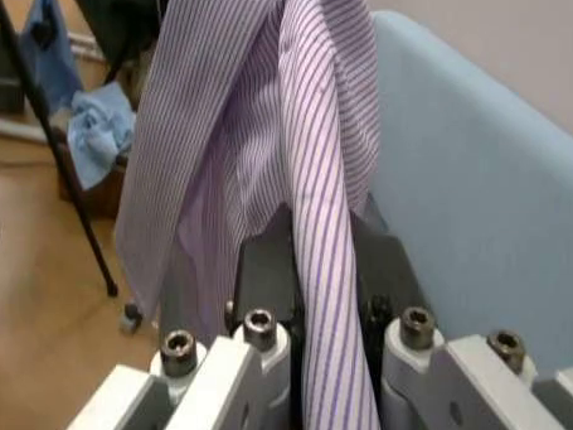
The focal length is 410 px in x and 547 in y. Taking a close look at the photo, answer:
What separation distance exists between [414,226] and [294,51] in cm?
105.8

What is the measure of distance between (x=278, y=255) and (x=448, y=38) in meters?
1.216

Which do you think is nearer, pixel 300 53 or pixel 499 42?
pixel 300 53

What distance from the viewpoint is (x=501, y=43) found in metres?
0.983

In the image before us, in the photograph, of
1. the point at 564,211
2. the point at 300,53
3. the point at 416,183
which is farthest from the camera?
the point at 416,183

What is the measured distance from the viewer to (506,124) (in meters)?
0.903

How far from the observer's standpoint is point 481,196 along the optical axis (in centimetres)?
93.5

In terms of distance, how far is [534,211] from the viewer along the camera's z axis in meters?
0.807

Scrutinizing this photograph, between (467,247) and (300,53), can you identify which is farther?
(467,247)

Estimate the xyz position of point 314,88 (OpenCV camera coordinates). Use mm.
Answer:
(9, -31, 135)

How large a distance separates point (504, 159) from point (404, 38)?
53.1 cm

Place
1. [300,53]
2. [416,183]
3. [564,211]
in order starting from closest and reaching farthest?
[300,53] < [564,211] < [416,183]

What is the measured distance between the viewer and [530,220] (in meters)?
0.813

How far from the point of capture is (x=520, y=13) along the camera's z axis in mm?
944

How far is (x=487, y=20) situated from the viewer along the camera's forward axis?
1.036 metres

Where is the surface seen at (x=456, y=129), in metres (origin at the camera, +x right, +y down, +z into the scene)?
(0.419, -0.158, 1.034)

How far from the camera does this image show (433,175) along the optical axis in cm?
109.2

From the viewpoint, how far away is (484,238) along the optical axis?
2.982 ft

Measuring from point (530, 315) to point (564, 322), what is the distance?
0.233 feet

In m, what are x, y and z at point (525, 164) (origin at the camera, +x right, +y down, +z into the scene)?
(0.482, -0.076, 0.843)

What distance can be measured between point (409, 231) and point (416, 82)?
0.330m

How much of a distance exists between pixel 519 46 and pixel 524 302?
434mm
